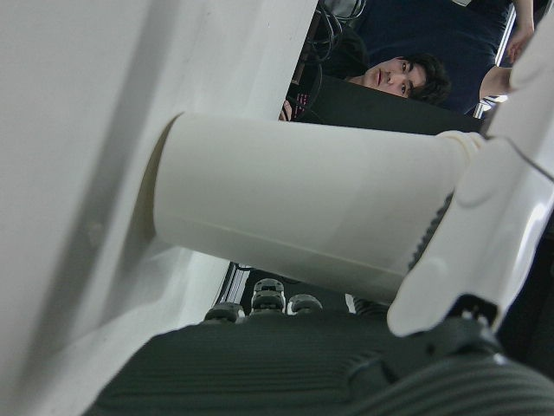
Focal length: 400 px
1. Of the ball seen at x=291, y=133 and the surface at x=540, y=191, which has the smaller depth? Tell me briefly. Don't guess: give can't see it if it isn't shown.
can't see it
